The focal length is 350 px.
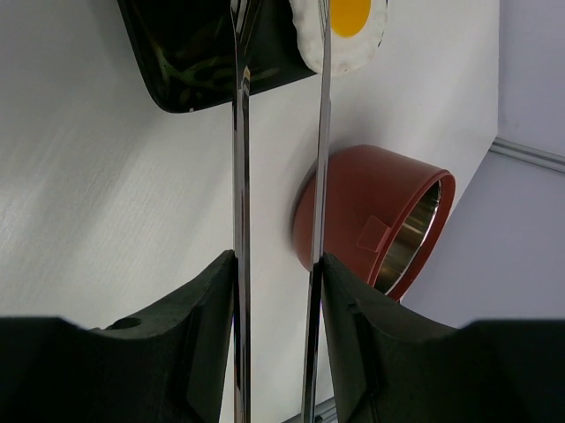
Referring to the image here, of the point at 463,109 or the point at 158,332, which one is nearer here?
the point at 158,332

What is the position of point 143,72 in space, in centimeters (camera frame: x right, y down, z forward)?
(-5.9, -6.0, 14.4)

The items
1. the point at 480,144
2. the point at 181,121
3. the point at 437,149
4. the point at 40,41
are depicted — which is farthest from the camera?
the point at 480,144

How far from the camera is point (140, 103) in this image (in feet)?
0.569

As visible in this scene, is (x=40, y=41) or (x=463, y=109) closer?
(x=40, y=41)

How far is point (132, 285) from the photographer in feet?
0.721

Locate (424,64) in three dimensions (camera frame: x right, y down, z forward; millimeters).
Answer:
(157, -168, 382)

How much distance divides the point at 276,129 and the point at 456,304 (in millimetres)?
762

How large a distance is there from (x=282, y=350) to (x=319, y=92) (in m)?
0.316

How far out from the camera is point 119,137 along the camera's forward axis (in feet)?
0.568

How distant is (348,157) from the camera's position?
0.999 ft

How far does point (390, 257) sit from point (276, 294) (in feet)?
0.425

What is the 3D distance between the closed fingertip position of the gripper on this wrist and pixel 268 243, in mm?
162

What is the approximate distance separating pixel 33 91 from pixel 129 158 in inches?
2.02

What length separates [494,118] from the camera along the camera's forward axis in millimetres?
721

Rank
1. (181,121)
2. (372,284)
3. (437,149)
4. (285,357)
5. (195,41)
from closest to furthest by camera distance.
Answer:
1. (195,41)
2. (181,121)
3. (372,284)
4. (285,357)
5. (437,149)

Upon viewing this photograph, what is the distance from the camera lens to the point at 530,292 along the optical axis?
758 millimetres

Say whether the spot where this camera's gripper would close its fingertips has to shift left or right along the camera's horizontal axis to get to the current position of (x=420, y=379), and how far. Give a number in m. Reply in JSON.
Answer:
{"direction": "right", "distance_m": 0.022}

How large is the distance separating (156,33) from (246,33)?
56 millimetres

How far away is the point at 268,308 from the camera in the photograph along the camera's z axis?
0.363 metres

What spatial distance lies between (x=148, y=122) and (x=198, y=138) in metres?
0.034

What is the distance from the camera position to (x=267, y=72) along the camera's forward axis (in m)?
0.199

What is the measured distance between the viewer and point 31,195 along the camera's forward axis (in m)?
0.155

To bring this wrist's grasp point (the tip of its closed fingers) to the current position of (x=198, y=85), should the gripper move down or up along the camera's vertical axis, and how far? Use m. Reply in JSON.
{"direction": "up", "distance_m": 0.084}

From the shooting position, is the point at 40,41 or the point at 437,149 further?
the point at 437,149

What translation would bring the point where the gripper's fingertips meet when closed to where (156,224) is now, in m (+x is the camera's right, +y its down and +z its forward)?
(-0.077, -0.013, 0.064)

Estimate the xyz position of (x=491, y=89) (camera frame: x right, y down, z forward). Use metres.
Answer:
(0.371, -0.225, 0.610)
